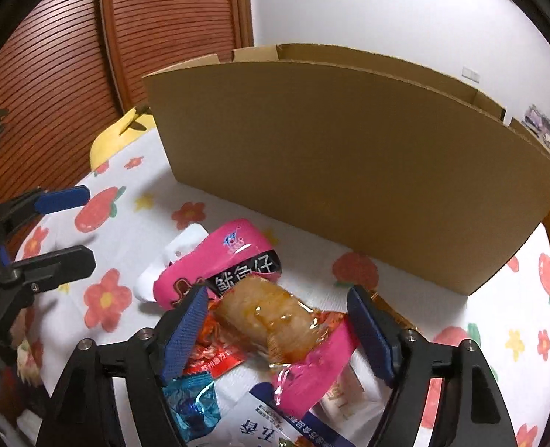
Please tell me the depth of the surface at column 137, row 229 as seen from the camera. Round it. Approximately 19 centimeters
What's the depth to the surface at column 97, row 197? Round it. Approximately 23 centimeters
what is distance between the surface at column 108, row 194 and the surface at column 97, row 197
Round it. Approximately 2 centimeters
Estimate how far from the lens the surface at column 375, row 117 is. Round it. Approximately 9 centimeters
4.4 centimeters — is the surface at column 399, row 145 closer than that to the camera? No
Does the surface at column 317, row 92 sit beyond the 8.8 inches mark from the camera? No
